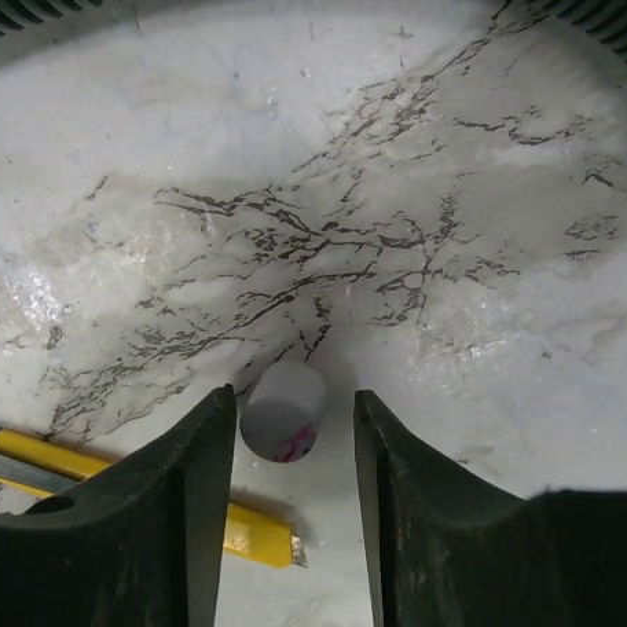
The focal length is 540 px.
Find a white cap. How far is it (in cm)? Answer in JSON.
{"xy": [281, 414], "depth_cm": 13.7}
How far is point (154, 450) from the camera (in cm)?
10.2
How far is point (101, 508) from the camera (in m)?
0.073
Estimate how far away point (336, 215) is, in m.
0.144
